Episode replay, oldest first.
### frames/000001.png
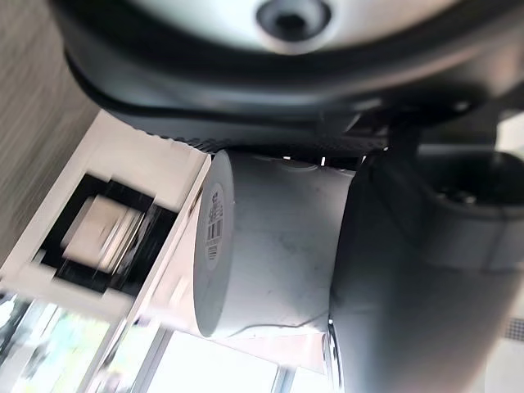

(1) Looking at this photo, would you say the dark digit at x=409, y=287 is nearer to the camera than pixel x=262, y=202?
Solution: Yes.
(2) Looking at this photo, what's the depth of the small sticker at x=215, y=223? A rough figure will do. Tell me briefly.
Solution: Close to 8 cm.
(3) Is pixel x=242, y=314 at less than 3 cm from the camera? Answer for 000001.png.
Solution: No.
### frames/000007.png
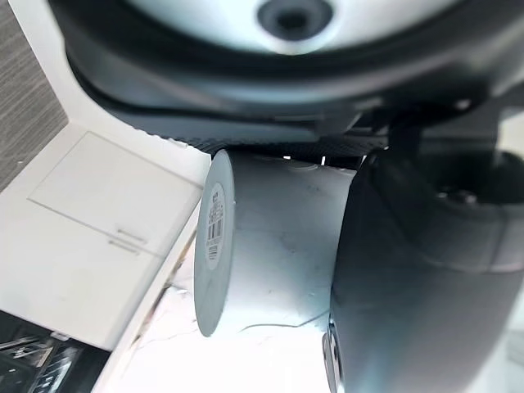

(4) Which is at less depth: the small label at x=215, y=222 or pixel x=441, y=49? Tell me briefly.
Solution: Pixel x=441, y=49 is nearer the lens.
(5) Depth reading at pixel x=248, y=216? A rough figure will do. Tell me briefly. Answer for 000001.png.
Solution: Maybe 7 cm.
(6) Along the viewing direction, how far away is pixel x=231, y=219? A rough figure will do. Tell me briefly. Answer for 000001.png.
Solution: Its depth is about 7 cm.
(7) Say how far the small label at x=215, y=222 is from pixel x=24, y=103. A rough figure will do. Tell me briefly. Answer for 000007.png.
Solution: Roughly 147 cm.
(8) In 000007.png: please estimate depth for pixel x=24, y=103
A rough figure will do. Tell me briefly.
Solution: Close to 103 cm.
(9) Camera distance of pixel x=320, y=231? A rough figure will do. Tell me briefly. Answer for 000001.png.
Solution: It's about 7 cm away.
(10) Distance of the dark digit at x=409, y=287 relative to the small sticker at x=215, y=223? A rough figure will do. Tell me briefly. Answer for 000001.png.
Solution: roughly 6 cm
